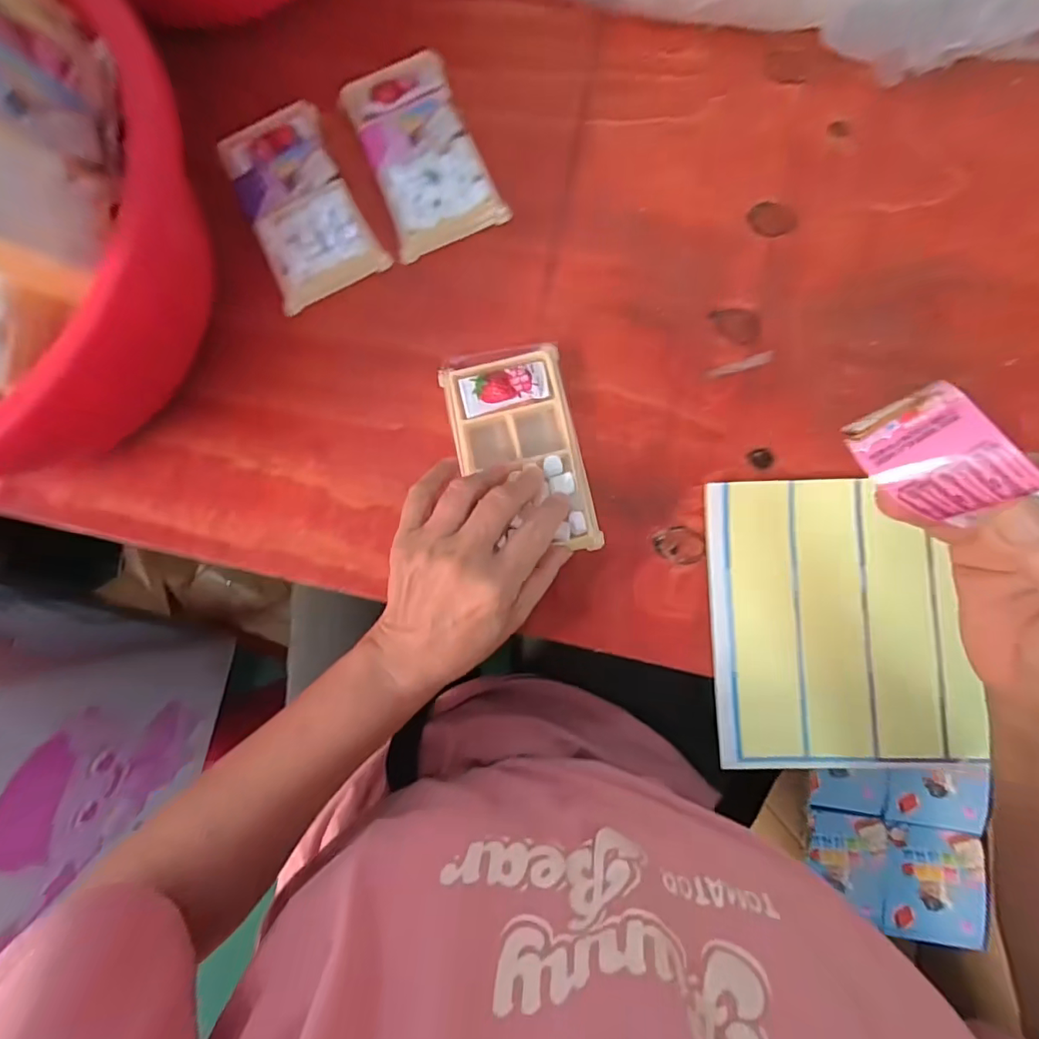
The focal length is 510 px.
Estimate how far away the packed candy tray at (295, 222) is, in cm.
34.9
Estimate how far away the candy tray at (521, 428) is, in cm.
33.1
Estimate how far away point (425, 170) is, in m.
0.344
